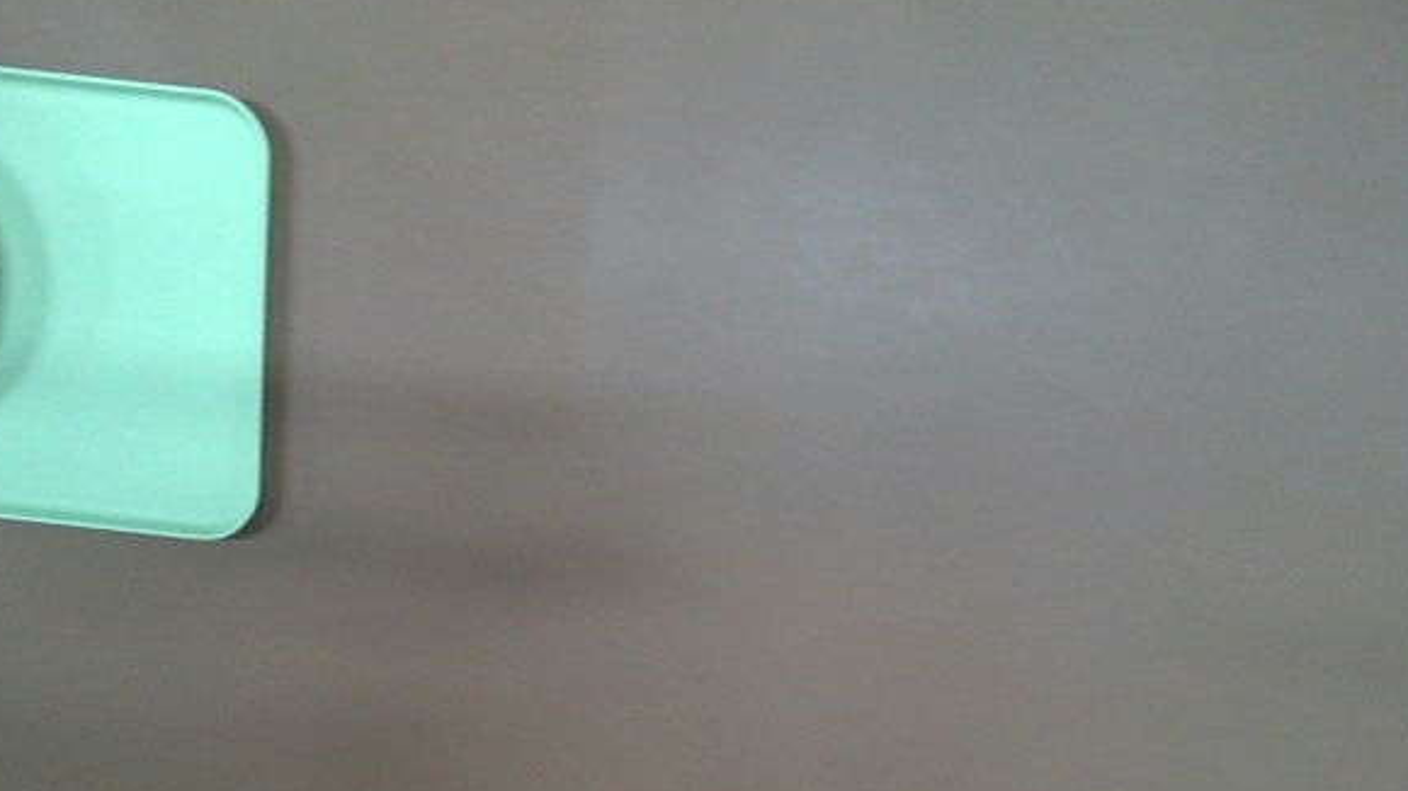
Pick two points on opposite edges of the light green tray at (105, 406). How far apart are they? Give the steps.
Actual size ≈ 26.6 cm
Edges: (66, 521), (79, 77)
Size in the image = √((79 - 66)² + (521 - 77)²) = 444 px
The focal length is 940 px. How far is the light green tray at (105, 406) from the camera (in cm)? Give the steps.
Depth = focal length · actual size / size in the image = 940 · 26.6 / 444 = 56.3 cm
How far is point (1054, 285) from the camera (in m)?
0.55
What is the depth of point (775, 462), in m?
0.57
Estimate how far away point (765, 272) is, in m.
0.55
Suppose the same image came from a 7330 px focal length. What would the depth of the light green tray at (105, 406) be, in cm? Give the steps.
Depth = focal length · actual size / size in the image = 7330 · 26.6 / 444 = 439.1 cm
